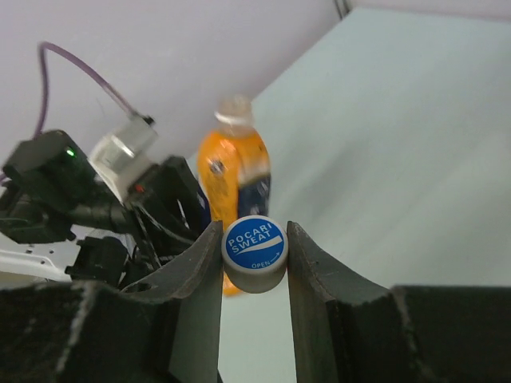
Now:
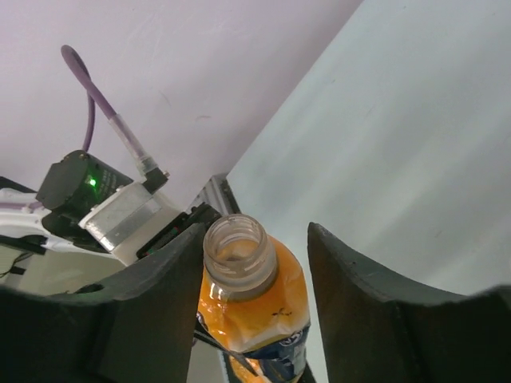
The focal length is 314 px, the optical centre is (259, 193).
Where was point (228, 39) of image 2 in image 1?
[174, 64]
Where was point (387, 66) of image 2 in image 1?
[311, 116]
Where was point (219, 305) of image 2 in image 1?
moved
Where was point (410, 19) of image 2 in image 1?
[331, 83]
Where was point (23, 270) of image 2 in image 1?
out of view
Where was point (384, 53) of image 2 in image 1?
[309, 105]
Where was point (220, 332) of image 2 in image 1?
moved
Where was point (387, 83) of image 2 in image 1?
[310, 129]
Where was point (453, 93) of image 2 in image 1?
[359, 145]
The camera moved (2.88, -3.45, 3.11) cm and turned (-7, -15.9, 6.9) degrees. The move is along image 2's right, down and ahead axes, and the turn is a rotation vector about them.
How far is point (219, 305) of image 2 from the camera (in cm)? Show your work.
Same point in image 1: it moved, so can't triangulate
Depth by eye ≈ 14.6 cm
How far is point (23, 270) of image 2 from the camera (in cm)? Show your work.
Same point in image 1: out of view, so can't triangulate
Depth by eye ≈ 77.6 cm
